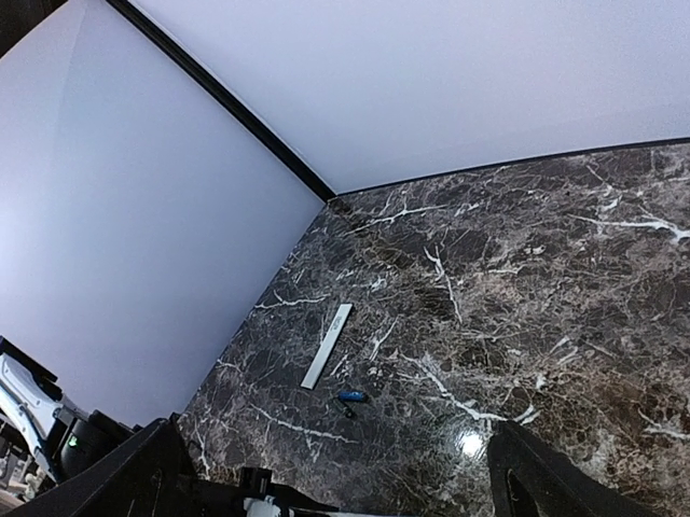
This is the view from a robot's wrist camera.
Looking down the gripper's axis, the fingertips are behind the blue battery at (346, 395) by 28 cm.
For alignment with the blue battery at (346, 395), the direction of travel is right.
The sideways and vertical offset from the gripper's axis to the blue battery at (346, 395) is 1 cm right and 27 cm down.
